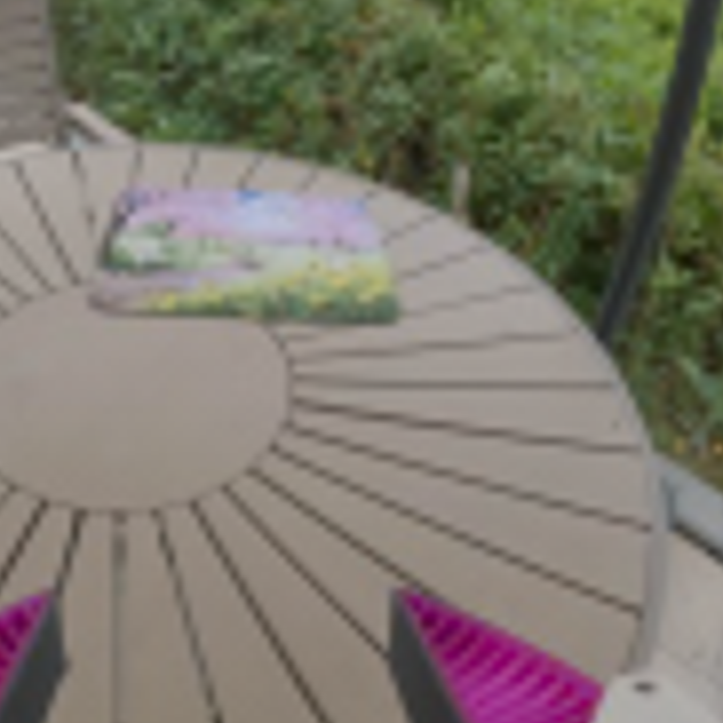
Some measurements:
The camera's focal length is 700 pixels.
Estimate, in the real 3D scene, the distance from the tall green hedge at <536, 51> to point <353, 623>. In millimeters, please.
1956 millimeters
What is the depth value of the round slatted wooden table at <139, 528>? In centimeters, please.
40.3 centimeters
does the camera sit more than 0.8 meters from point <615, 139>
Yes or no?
yes
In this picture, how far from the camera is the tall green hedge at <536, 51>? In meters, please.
1.919 meters
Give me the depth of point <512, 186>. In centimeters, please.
184.3 centimeters
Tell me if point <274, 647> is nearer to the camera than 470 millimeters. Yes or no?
yes
